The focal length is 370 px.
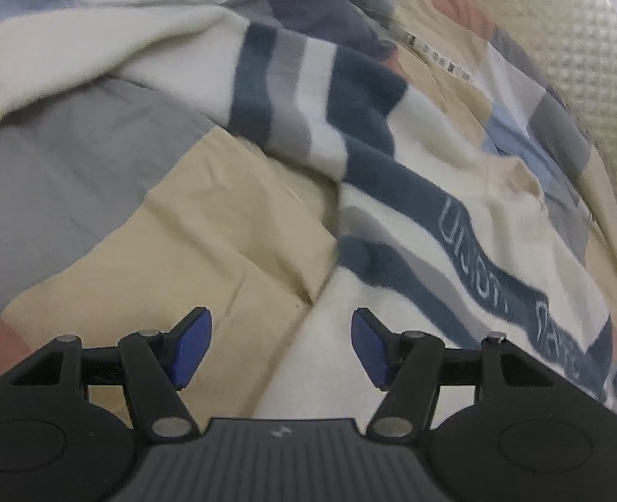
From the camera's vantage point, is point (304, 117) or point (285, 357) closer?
point (285, 357)

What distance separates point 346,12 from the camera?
1.394ft

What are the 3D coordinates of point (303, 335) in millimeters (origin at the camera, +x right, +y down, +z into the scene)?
(-3, 51, 225)

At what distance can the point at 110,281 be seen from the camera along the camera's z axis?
0.191 metres

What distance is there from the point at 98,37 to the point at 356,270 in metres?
0.261

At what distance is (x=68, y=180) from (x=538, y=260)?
0.550 metres

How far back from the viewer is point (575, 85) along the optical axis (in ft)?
2.851

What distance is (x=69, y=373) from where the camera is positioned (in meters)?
0.071

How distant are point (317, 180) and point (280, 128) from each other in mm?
56

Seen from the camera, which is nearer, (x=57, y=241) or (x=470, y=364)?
(x=470, y=364)

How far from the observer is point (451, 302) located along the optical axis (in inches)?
11.24

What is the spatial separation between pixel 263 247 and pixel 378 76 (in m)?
0.250

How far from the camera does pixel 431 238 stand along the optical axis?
1.050ft

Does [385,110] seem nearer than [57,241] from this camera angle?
No

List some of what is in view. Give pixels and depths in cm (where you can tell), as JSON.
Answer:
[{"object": "quilted cream headboard", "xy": [584, 39]}, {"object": "cream sweater", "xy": [384, 315]}, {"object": "patchwork bedspread", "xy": [59, 195], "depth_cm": 19.1}]

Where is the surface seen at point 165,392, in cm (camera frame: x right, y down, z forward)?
(-2.9, 3.0, 7.1)

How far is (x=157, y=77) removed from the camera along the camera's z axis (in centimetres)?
26.1

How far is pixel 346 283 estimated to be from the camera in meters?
0.247
